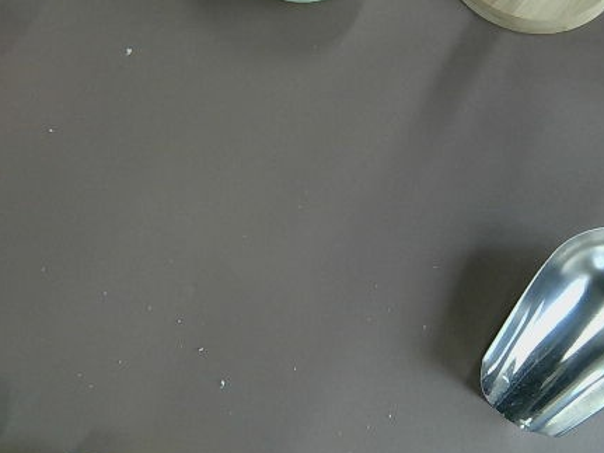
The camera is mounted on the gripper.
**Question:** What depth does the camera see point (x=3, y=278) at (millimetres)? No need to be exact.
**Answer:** about 456 millimeters

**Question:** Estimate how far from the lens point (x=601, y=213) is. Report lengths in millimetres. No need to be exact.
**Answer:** about 459 millimeters

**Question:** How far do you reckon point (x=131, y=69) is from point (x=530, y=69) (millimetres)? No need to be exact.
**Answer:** about 302 millimeters

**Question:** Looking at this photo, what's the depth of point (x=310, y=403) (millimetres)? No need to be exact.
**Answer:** about 432 millimeters

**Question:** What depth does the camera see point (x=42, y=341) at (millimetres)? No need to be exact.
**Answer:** about 445 millimeters

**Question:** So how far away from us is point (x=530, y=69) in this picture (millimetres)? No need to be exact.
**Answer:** about 487 millimeters

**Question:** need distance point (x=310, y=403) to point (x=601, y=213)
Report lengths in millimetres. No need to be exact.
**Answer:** about 248 millimeters

